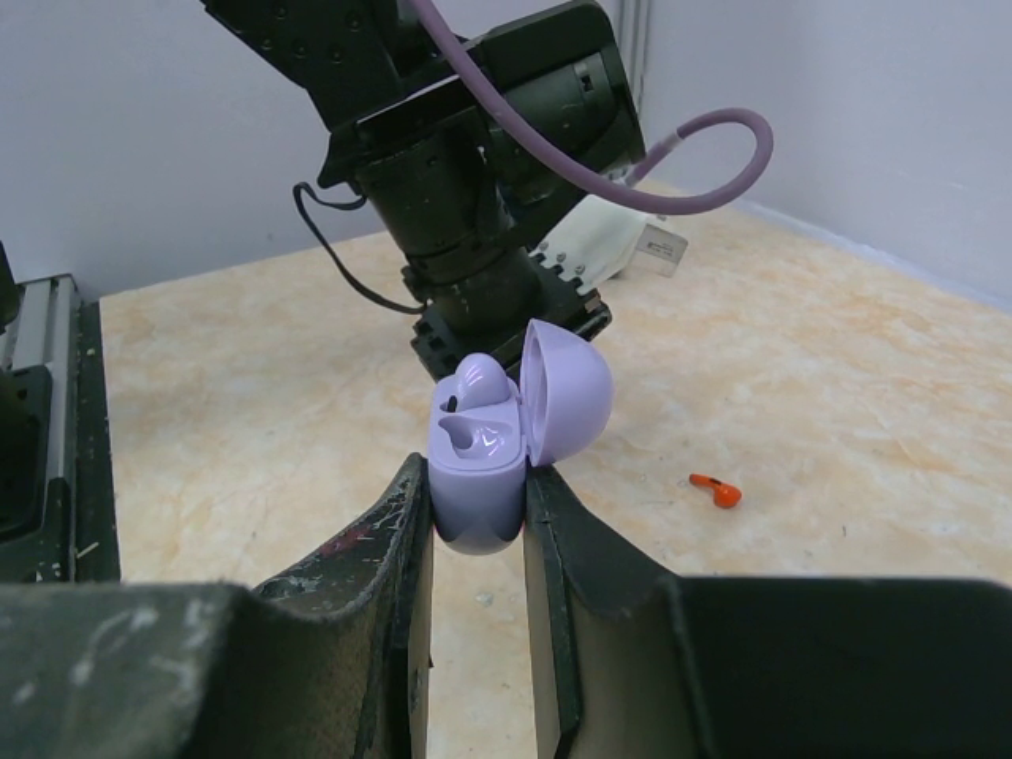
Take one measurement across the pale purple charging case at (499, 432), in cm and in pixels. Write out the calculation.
Real size ≈ 4.6 cm
Edge pixels: (435, 511), (577, 337)
Size in the image = √((577 − 435)² + (511 − 337)²) = 225 px
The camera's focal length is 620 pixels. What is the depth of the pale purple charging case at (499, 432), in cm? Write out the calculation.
Depth = focal length × real size / size in the image = 620 × 4.6 / 225 = 12.7 cm
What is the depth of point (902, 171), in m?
0.605
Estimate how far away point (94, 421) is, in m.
0.458
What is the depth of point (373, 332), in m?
0.545
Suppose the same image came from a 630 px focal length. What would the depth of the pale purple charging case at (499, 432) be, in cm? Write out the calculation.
Depth = focal length × real size / size in the image = 630 × 4.6 / 225 = 12.9 cm
